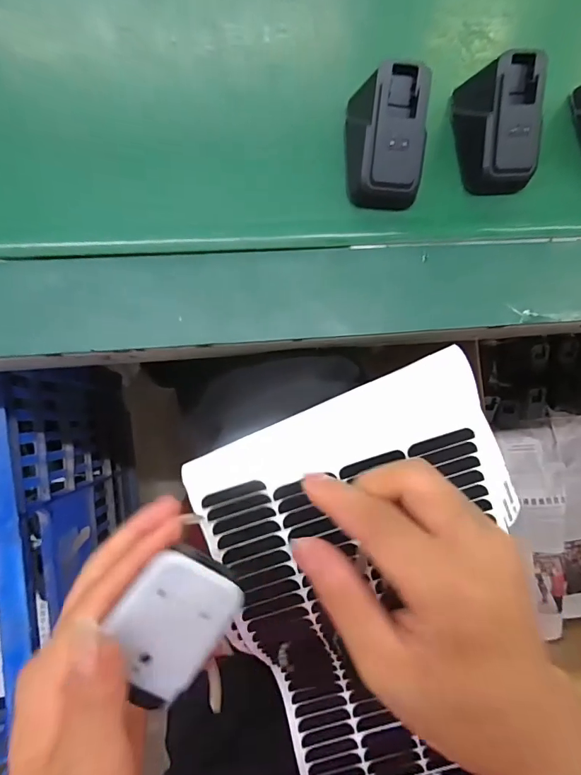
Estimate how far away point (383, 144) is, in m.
0.225
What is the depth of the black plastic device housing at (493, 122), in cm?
25.1
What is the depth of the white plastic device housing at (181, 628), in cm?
18.4
